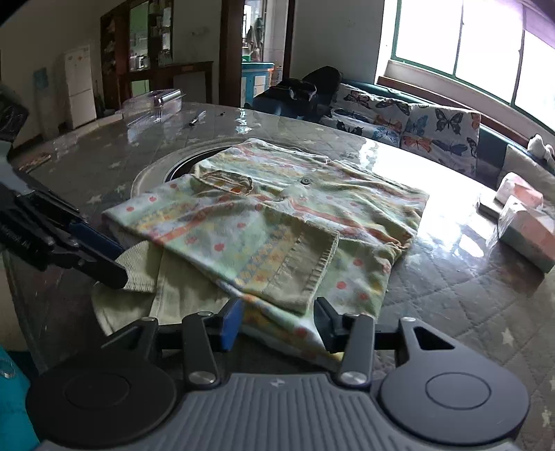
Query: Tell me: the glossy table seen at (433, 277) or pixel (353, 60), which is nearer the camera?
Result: The glossy table seen at (433, 277).
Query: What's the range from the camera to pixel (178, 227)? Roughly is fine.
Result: 24 cm.
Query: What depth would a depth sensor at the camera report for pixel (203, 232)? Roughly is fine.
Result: 23 cm.
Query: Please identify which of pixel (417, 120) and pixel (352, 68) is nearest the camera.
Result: Pixel (417, 120).
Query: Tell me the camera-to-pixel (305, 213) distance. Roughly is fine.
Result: 29 cm.
